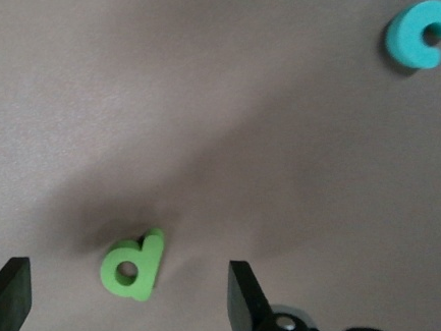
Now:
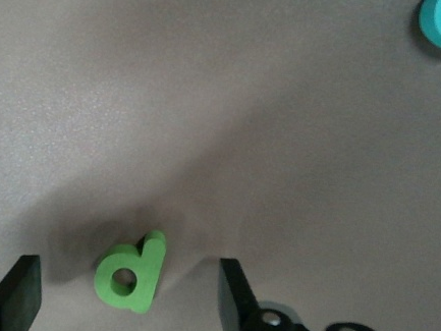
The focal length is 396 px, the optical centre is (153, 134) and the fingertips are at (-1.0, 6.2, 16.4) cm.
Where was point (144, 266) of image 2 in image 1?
[144, 259]
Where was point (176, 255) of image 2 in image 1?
[174, 249]
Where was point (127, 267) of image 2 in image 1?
[129, 260]
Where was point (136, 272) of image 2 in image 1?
[137, 265]
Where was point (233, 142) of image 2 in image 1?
[224, 149]
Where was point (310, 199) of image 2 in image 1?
[293, 199]
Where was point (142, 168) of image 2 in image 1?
[142, 172]
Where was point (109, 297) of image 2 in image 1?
[113, 287]
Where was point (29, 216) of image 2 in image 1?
[42, 215]
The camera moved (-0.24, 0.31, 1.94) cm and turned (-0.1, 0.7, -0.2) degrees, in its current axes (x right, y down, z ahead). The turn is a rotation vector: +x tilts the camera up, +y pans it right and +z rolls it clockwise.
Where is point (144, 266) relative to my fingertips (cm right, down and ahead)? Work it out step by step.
Same point in image 1: (144, 259)
Lens distortion: small
Corrected for the turn = (144, 259) rotated by (0.1, -0.7, 0.2) degrees = (139, 258)
Shift in y = 258 - 266 = -8 px, too small to triangulate
Depth by eye: about 15.1 cm
Right of the camera = (x - centre x) * depth / focal length = (144 - 153) * 15.1 / 396 = -0.3 cm
Down from the camera = (y - centre y) * depth / focal length = (266 - 134) * 15.1 / 396 = 5.0 cm
From the fingertips = (right, down, depth) - fingertips = (-0.3, 5.0, 15.1) - (-1.0, 6.2, 16.4) = (0.7, -1.2, -1.3) cm
Would closing now pinch that exact spot? maybe
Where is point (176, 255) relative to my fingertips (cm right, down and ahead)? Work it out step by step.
Same point in image 1: (174, 249)
Lens distortion: small
Corrected for the turn = (174, 249) rotated by (0.1, -0.7, 0.2) degrees = (169, 248)
Shift in x = 169 - 176 = -7 px, too small to triangulate
Depth by eye: about 15.7 cm
Right of the camera = (x - centre x) * depth / focal length = (176 - 153) * 15.7 / 396 = 0.9 cm
Down from the camera = (y - centre y) * depth / focal length = (255 - 134) * 15.7 / 396 = 4.8 cm
From the fingertips = (right, down, depth) - fingertips = (0.9, 4.8, 15.7) - (-1.0, 6.2, 16.4) = (1.9, -1.4, -0.7) cm
Would closing now pinch that exact spot? maybe
